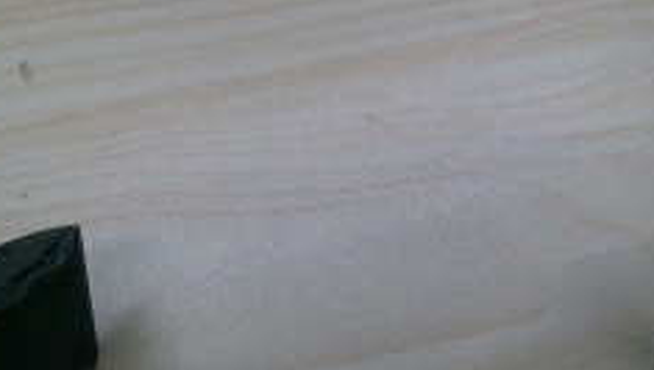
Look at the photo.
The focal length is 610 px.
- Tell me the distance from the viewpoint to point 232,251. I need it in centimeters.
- 10.4 cm
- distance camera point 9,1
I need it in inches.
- 5.3 in
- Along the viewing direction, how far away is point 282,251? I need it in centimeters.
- 10.4 cm
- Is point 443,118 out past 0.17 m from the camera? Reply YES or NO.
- NO
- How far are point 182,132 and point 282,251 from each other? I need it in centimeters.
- 3.2 cm
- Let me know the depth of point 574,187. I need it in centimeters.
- 10.9 cm
